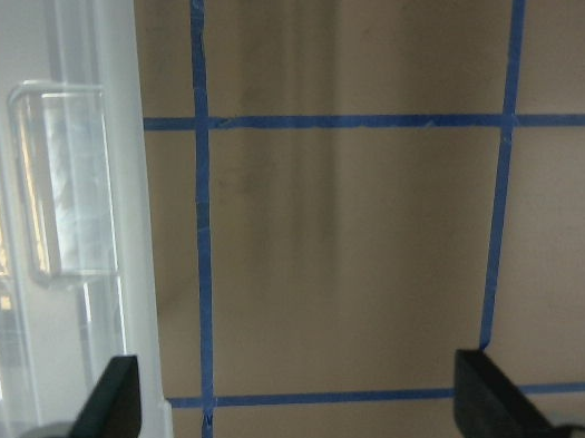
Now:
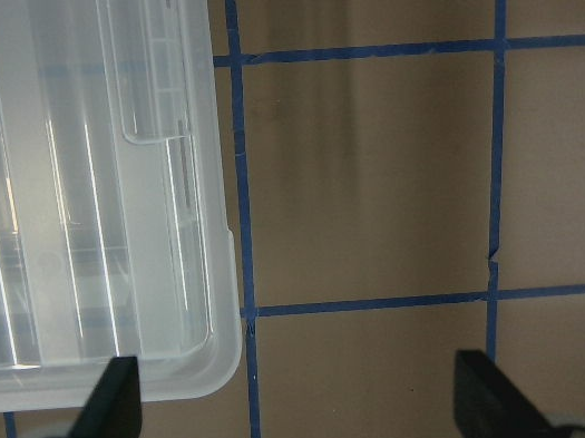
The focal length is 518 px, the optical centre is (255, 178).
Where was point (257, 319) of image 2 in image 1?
[216, 409]
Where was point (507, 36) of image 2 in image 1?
[517, 111]
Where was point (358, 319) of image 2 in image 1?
[329, 413]
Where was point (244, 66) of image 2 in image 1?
[212, 130]
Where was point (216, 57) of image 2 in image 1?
[180, 119]
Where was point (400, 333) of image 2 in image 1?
[375, 429]
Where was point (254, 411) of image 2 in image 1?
out of view
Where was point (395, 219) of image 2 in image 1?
[376, 307]
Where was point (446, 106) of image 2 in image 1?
[442, 186]
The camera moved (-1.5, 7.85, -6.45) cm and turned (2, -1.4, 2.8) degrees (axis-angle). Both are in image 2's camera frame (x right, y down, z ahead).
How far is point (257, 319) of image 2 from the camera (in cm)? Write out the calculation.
In image 1: (216, 409)
Lens distortion: small
With the camera's turn undone = (216, 409) rotated by (-2, 1.4, -2.8) degrees = (240, 432)
Shift in y = 432 - 319 = 113 px
Pixels from centre = 432 - 178 = 254 px
Depth = (focal length × move down - pixels from centre × move ahead) / shift = (518 × 7.85 - 254 × (-6.45)) / 113 = (4066.3 - (-1638.3)) / 113 = 5704.6 / 113 = 50.5 cm
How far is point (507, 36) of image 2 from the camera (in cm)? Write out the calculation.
In image 1: (517, 111)
Lens distortion: small
With the camera's turn undone = (517, 111) rotated by (-2, 1.4, -2.8) degrees = (529, 115)
Shift in y = 115 - 36 = 79 px
Pixels from centre = 115 - 178 = -63 px
Depth = (focal length × move down - pixels from centre × move ahead) / shift = (518 × 7.85 - (-63) × (-6.45)) / 79 = (4066.3 - 406.35) / 79 = 3659.95 / 79 = 46.3 cm
